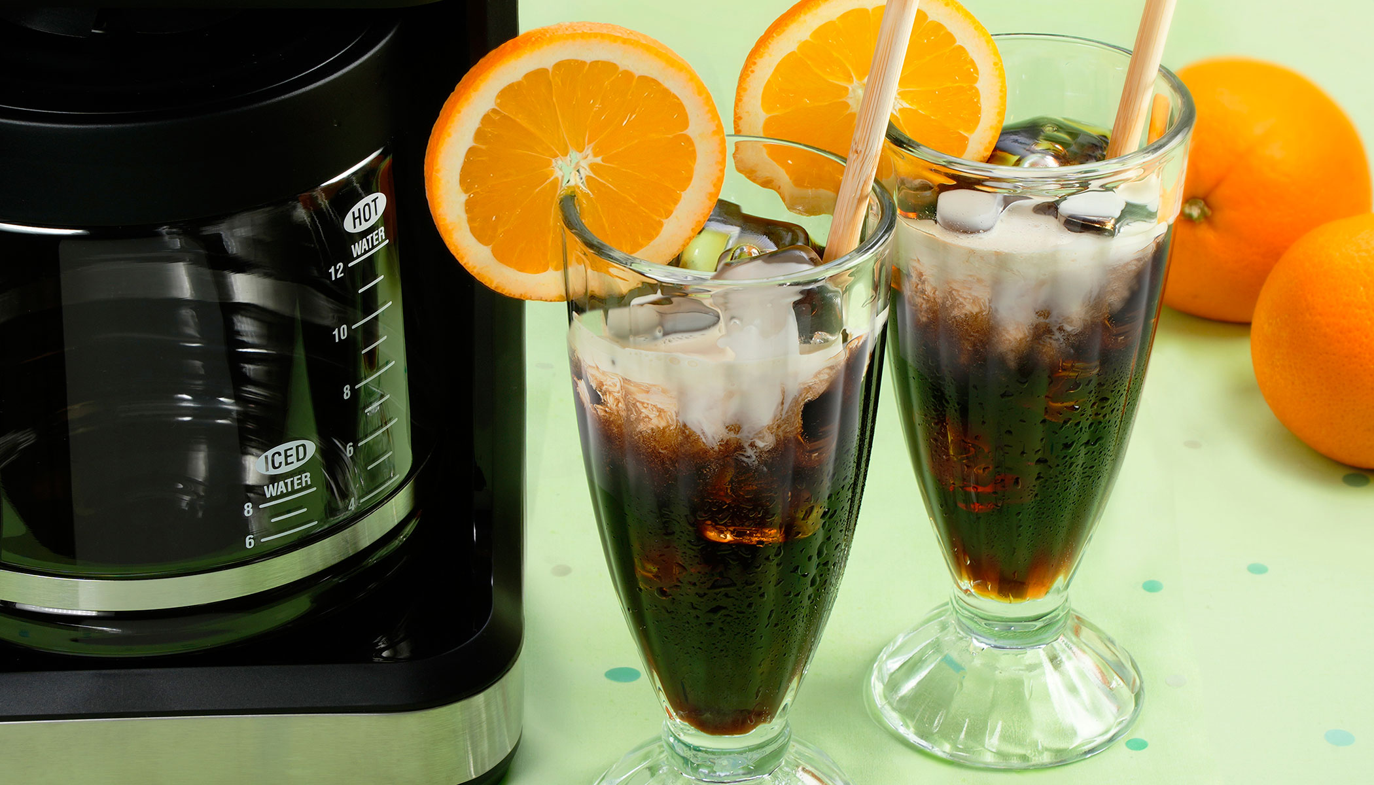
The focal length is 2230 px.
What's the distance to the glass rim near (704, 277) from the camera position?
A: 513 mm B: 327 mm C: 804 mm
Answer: A
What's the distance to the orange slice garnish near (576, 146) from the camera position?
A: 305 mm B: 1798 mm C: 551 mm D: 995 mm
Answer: C
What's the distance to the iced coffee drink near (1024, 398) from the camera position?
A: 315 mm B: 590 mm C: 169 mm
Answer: B
